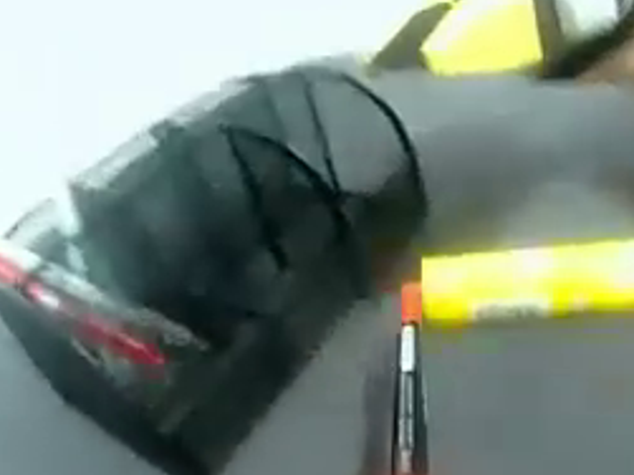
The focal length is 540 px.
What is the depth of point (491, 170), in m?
0.366
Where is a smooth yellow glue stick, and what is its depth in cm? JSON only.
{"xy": [579, 279], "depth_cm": 23.3}
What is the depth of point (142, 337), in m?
0.255
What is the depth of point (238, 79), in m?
0.334
